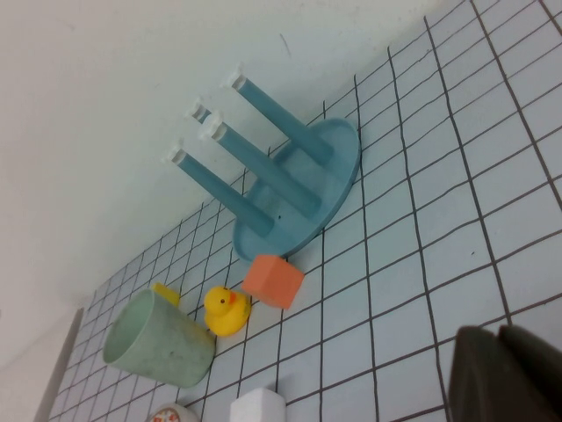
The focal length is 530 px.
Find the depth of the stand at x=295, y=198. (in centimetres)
45.8 centimetres
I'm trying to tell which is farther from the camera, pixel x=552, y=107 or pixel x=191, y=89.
pixel x=191, y=89
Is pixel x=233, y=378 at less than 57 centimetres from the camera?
yes
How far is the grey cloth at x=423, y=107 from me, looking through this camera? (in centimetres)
no grey cloth in view
